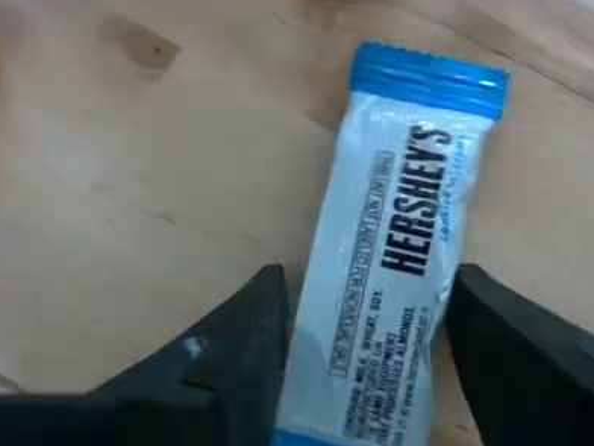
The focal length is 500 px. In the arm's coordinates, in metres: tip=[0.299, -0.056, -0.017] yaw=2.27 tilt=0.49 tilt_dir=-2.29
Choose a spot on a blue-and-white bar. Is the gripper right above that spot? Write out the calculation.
Blue-and-white bar: pixel (394, 264)
Spot straight below the gripper: (379, 293)
Gap right in the picture ~ 0.002 m
Gap up in the picture ~ 0.006 m
Picture right, in the arm's axes = (cos(yaw), sin(yaw)) = (cos(2.27), sin(2.27)) = (-0.644, 0.765)
Picture up, in the arm's axes = (-sin(yaw), cos(yaw)) = (-0.765, -0.644)
Move = gap right * picture right + gap up * picture up = 0.002 * (-0.644, 0.765) + 0.006 * (-0.765, -0.644) = (-0.006, -0.002) m
New position = tip + move = (0.299, -0.056) + (-0.006, -0.002) = (0.293, -0.058) m
Distance to move = sqrt((-0.006)**2 + (-0.002)**2) = 0.006 m
Lined up (within 0.02 m)? 0.006 < 0.02, so yes
